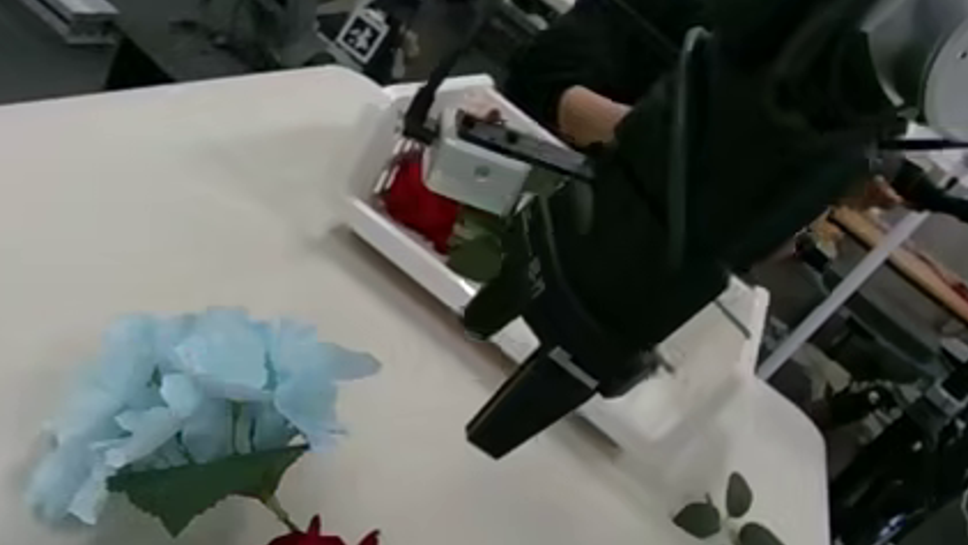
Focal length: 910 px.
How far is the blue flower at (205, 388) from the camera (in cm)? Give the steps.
True span ≈ 12.9 cm
Edge pixels: (52, 438), (336, 346)
Apparent span = √((336 - 52)² + (438 - 346)²) = 299 px
Depth = focal length × true span / apparent span = 910 × 12.9 / 299 = 39.3 cm
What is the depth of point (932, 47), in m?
0.30
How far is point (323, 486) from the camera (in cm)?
51.5
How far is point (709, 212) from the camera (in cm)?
35.1
